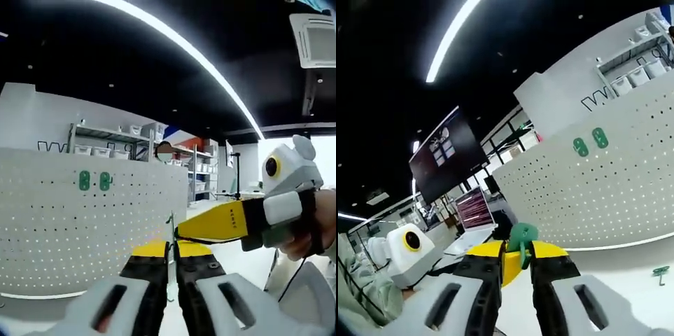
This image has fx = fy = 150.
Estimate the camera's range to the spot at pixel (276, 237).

0.1 m.

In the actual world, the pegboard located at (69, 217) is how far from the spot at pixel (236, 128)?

5.4 m.

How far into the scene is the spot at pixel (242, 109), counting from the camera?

2.8 m.

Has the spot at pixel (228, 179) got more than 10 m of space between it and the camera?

Nope.

